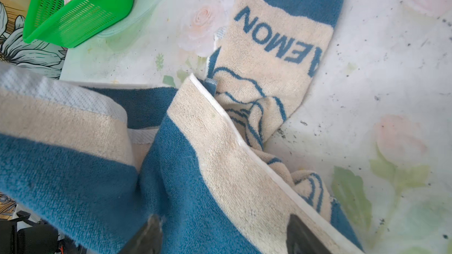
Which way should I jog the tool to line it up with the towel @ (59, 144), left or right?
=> Left
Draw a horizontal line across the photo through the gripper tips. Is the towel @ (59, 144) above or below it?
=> Above
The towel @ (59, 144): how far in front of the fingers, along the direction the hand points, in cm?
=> 6.0cm
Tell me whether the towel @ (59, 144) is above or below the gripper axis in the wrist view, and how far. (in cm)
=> Up: 0.7cm
